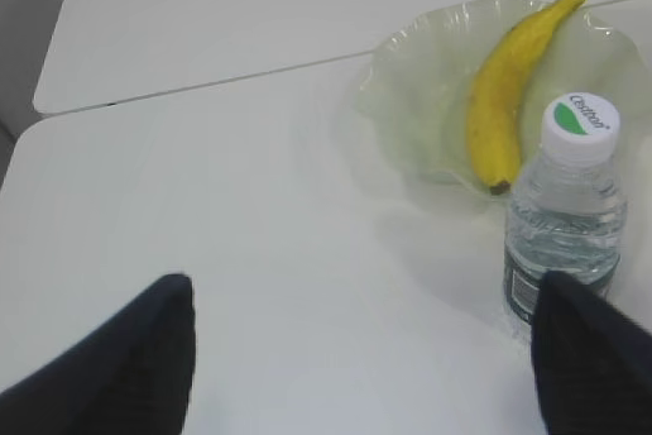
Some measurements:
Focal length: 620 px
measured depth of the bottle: 0.301 m.
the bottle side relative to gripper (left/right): Right.
